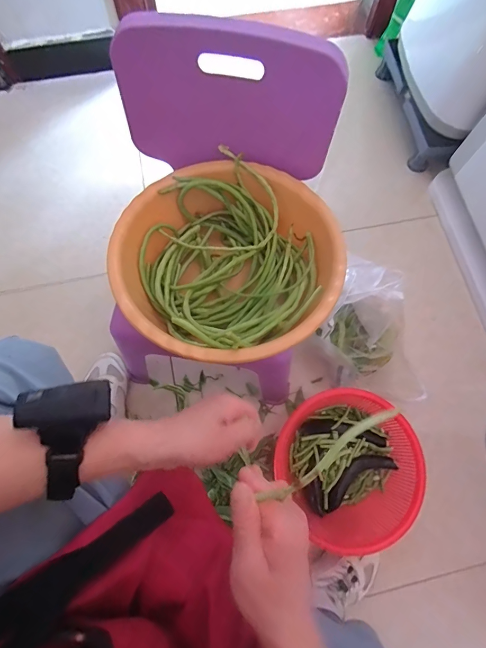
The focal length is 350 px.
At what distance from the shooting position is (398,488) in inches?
26.75

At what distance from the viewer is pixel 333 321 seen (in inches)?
26.76

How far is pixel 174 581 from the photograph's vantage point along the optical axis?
1.306 ft

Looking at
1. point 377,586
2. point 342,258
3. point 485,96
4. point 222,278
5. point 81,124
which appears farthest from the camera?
point 81,124

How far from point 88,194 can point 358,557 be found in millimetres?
998

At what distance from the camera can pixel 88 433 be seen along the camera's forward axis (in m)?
0.289

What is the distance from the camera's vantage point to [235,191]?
20.31 inches

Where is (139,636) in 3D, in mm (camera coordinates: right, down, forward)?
(-112, 337, 376)

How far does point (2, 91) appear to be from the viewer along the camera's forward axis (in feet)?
3.062

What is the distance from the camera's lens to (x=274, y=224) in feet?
1.716

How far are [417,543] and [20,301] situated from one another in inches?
40.05

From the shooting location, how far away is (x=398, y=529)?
633mm

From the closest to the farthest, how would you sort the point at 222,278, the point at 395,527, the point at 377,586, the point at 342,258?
the point at 342,258 → the point at 222,278 → the point at 395,527 → the point at 377,586

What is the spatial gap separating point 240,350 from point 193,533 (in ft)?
0.838

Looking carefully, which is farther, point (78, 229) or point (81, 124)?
point (81, 124)

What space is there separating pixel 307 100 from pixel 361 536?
71.6 centimetres

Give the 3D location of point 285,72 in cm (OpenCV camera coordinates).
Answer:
(5.1, -29.8, 41.4)

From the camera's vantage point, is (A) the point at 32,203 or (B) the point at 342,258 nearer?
(B) the point at 342,258

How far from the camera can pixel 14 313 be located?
78.2 centimetres

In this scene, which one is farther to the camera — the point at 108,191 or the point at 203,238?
the point at 108,191

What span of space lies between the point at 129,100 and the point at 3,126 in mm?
757

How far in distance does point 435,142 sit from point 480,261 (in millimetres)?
314

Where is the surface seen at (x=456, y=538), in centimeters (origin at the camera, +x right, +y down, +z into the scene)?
(43.8, 44.0, 71.5)
